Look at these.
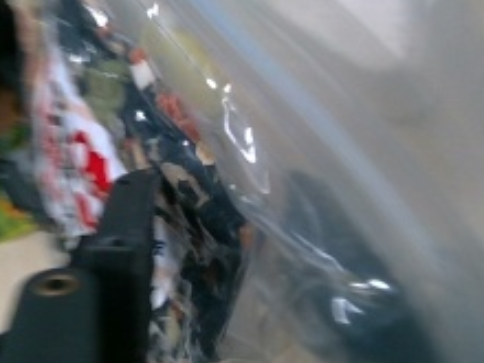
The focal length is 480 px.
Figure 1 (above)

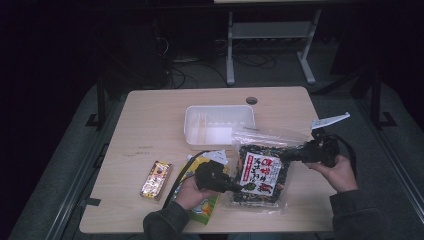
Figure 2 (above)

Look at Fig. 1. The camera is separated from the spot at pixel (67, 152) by 16.8 centimeters.
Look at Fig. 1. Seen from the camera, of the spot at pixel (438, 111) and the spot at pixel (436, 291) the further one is the spot at pixel (438, 111).
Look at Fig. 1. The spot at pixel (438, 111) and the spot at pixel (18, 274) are 27.8 centimeters apart.
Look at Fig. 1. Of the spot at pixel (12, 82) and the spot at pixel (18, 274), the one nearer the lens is the spot at pixel (12, 82).
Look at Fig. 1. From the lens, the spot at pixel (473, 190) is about 23.8 centimeters away.
